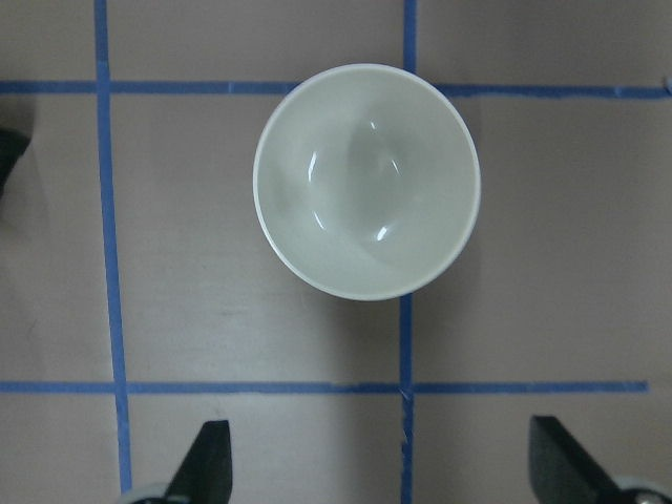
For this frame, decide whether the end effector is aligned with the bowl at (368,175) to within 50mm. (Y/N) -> N
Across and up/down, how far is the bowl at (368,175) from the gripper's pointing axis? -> right: 10mm, up: 94mm
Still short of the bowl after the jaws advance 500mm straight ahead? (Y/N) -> N
